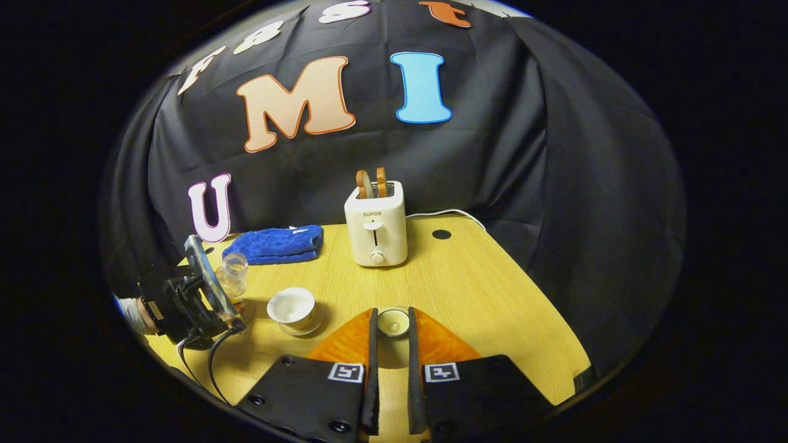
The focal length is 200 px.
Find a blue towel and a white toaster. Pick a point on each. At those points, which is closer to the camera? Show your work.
Blue towel: at (269, 247), depth ≈ 51.1 cm
White toaster: at (373, 214), depth ≈ 38.1 cm
Compare the depths: 38.1 < 51.1
Closer to the camera: white toaster
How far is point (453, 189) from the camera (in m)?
0.604
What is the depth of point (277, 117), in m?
0.454
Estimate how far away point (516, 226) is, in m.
0.640
